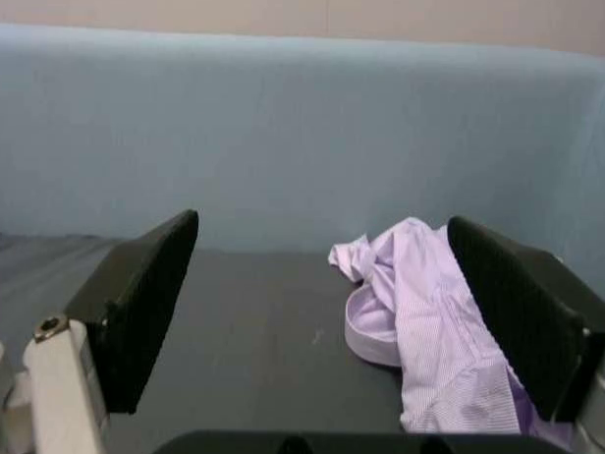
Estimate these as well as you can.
Give me the range from the camera to the surface at (316,408).
[A] 0.398 m
[B] 0.199 m
[C] 0.100 m
-> A
the depth at the surface at (577,46)?
[A] 0.426 m
[B] 0.263 m
[C] 0.163 m
[D] 0.689 m
-> D
Find the depth of the surface at (359,147).
[A] 0.697 m
[B] 1.311 m
-> A
How far is the surface at (268,139) to the surface at (359,147)?
[A] 0.099 m
[B] 0.050 m
[C] 0.396 m
[D] 0.198 m
-> D
What depth would a depth sensor at the camera report for the surface at (386,184)?
[A] 0.457 m
[B] 0.287 m
[C] 0.729 m
-> C
Could you check if the surface at (529,15) is closer to the camera than 1 m?
[A] No
[B] Yes
-> B
